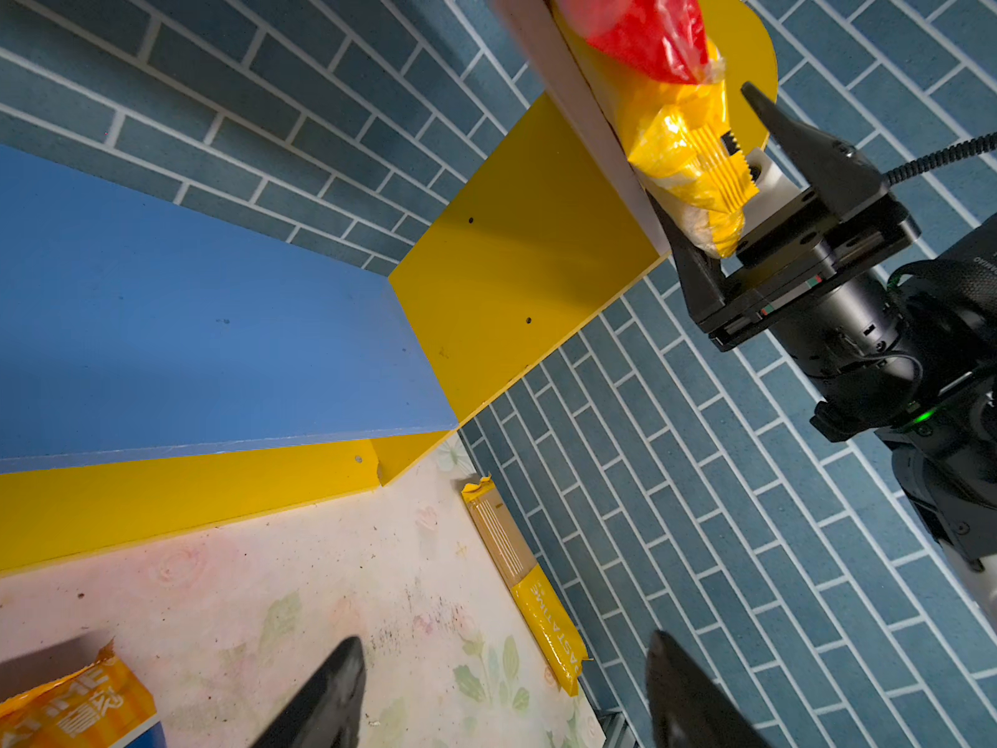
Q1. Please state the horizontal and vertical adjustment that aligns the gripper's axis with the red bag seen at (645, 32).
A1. 3.6 centimeters to the right and 11.8 centimeters up.

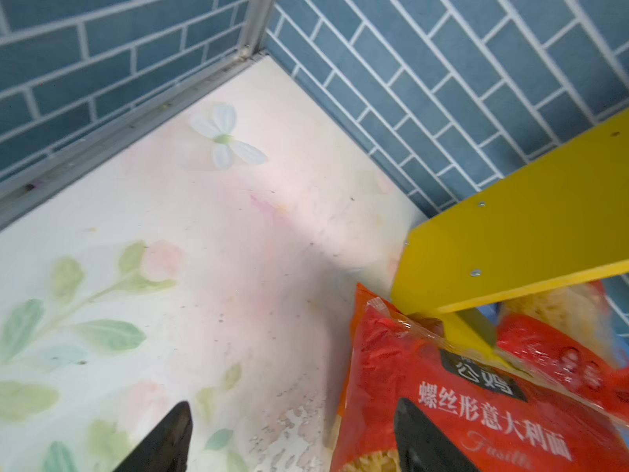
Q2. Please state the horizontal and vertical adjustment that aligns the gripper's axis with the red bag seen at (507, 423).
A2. 11.5 centimeters to the right and 4.7 centimeters down.

